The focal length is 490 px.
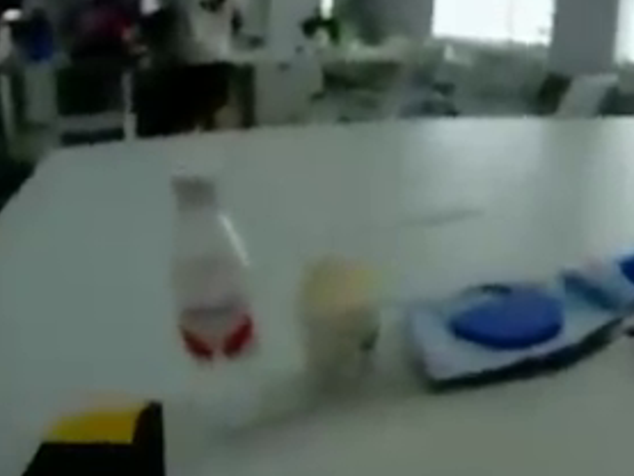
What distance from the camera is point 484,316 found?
405 mm

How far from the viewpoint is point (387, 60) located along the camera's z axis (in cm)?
322.8

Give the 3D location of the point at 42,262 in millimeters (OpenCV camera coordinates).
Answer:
(-349, 35, 539)

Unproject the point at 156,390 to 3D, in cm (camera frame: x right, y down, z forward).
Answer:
(-13.0, 11.7, 35.5)

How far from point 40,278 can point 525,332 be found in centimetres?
51.8

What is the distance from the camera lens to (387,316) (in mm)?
439

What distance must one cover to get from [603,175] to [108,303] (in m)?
0.861

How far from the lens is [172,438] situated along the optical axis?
1.015 feet

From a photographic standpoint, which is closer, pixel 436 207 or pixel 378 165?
pixel 436 207

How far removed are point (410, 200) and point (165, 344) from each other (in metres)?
0.434

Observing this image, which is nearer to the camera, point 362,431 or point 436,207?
point 362,431

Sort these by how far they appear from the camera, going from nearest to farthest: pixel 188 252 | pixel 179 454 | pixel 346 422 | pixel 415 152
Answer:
pixel 188 252 → pixel 179 454 → pixel 346 422 → pixel 415 152

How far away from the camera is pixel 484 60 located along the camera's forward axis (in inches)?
99.61

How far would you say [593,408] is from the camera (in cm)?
30.3

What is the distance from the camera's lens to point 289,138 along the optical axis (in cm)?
106.6

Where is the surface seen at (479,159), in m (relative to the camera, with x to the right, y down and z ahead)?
(0.319, -0.157, 0.914)

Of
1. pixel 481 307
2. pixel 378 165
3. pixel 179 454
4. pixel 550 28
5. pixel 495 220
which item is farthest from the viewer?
pixel 550 28

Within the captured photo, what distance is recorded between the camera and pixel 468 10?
3861mm

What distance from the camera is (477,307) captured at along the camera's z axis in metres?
0.423

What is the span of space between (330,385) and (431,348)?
86 millimetres

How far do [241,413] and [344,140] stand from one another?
31.05 inches

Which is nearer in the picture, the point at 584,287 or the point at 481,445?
the point at 481,445

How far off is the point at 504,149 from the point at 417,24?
13.972ft
